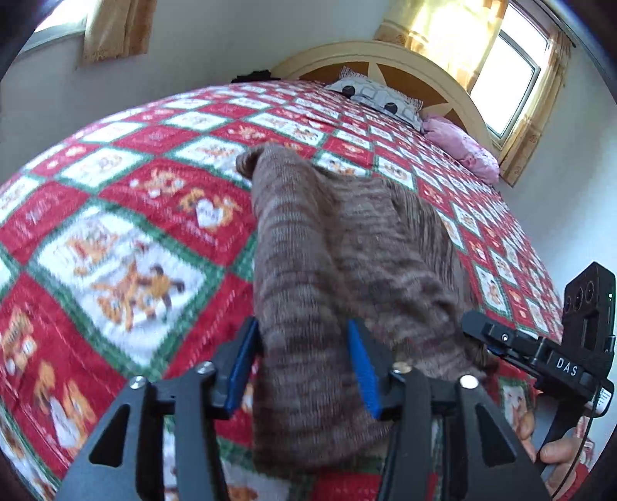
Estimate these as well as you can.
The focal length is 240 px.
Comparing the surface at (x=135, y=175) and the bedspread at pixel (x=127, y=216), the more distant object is the surface at (x=135, y=175).
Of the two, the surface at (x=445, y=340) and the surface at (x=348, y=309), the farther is the surface at (x=445, y=340).
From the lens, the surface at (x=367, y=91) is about 42.2 inches away.
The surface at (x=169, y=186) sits 7.0 inches from the camera.
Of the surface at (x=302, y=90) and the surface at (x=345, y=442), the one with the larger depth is the surface at (x=302, y=90).
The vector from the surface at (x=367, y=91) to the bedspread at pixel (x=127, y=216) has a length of 56.3 inches.
